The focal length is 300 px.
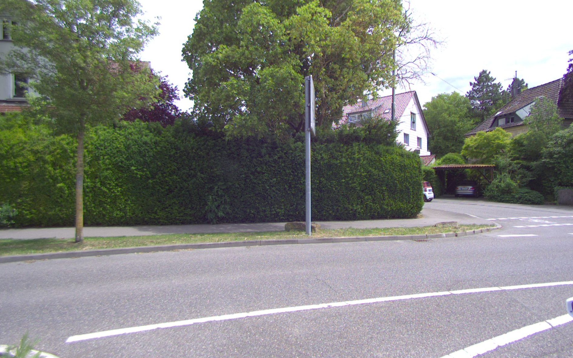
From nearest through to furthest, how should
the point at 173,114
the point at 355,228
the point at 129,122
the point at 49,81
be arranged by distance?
the point at 49,81 < the point at 355,228 < the point at 129,122 < the point at 173,114

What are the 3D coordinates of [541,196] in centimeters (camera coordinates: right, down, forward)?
(1947, 131, 2275)

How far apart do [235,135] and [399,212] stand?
26.4 feet

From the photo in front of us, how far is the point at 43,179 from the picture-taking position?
34.6 feet

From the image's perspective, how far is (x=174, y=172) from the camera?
1137 cm

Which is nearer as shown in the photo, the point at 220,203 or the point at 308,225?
the point at 308,225

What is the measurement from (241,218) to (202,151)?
2.96 metres

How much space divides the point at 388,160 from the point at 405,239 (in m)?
5.74

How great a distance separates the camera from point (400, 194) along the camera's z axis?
529 inches

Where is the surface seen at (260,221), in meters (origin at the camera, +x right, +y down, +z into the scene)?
(-1.01, 1.61, 11.78)

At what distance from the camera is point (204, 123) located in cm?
1191

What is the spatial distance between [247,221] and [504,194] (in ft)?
67.0

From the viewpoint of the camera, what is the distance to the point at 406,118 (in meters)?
34.9

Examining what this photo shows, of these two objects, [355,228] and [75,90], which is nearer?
[75,90]

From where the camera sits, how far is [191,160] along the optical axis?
1139 centimetres

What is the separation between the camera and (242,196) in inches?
469

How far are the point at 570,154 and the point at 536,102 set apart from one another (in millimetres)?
5885

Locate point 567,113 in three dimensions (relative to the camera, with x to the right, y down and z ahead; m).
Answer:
(24.74, -5.53, 26.33)

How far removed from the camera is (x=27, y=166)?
1050 centimetres

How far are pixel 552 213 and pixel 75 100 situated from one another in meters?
20.8

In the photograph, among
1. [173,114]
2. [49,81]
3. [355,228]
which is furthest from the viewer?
[173,114]

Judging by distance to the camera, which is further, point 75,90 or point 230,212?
point 230,212

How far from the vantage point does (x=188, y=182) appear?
11.3 meters
